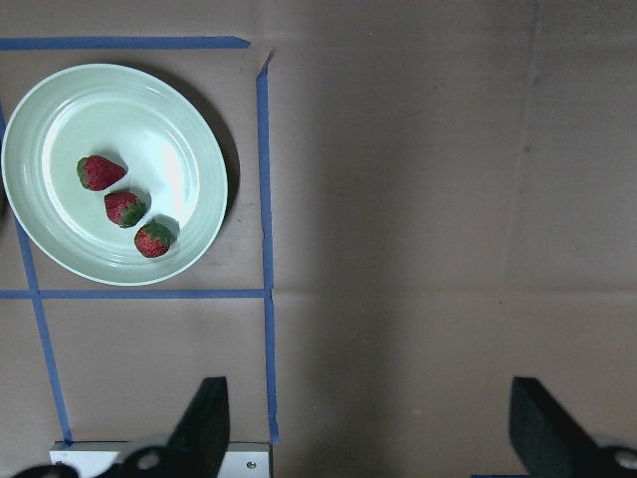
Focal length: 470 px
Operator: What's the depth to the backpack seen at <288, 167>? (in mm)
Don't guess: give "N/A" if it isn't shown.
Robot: N/A
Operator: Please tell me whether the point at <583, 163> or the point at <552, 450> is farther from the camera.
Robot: The point at <583, 163>
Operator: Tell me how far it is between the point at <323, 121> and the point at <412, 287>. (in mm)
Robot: 187 mm
